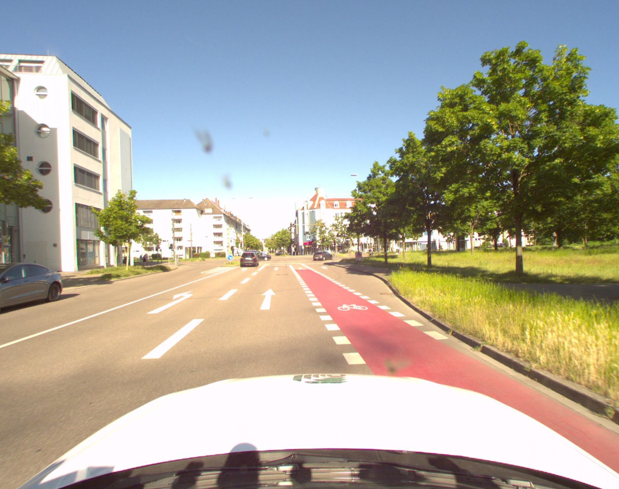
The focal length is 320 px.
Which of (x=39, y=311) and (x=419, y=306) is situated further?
(x=39, y=311)

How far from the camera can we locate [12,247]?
13.7 metres

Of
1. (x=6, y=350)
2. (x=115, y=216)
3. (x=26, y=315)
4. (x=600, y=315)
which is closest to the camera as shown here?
(x=600, y=315)

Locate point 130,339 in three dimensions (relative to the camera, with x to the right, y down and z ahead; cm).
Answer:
(-331, 175, 606)

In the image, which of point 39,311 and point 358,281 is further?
point 358,281

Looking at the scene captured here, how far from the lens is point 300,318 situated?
7.75 meters

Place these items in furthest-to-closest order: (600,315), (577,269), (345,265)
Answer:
1. (345,265)
2. (577,269)
3. (600,315)

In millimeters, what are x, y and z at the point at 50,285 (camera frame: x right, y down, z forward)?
(-9174, 1442, 11686)

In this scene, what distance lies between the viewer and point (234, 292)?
1304 centimetres

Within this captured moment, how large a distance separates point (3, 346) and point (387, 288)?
11.5 meters

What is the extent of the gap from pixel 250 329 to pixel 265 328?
0.31 metres

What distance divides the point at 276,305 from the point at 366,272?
13646 millimetres

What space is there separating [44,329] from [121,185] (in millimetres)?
39723

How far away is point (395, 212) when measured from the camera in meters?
20.1

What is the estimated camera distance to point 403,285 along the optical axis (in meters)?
11.1

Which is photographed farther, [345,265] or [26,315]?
[345,265]

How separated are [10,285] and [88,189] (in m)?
29.5

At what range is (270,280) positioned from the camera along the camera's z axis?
59.8 ft

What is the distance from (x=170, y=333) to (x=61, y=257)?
32088 millimetres

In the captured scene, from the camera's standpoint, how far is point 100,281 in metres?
21.8

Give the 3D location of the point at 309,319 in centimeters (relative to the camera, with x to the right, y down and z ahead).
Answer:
(1, 174, 758)

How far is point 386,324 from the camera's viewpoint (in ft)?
22.2

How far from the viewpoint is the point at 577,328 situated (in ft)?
14.7
